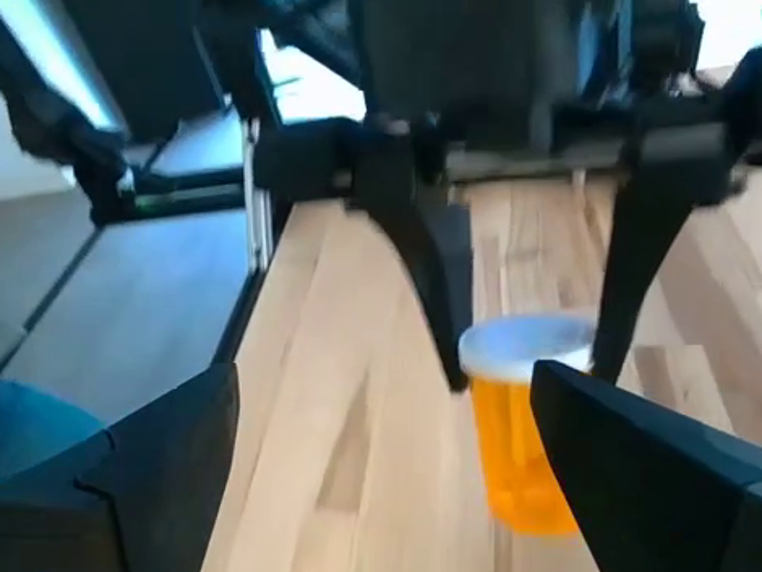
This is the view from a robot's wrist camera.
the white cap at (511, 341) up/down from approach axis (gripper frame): down 0.020 m
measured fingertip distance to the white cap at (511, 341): 0.078 m
